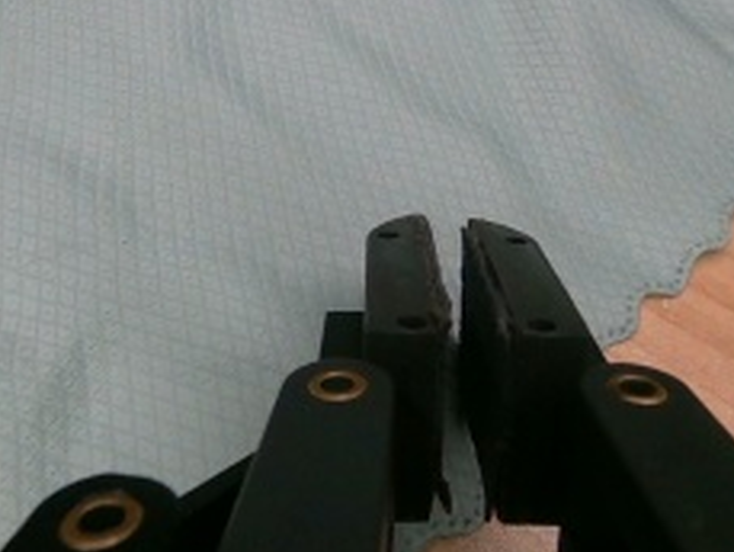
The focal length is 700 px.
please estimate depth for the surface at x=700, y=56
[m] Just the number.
0.151

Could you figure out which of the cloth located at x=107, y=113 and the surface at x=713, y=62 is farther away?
surface at x=713, y=62

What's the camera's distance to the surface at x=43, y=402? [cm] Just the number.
10.4

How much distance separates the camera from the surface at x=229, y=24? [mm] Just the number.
142

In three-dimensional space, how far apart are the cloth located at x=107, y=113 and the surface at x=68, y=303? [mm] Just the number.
38

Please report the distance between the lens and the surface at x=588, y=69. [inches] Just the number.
5.7

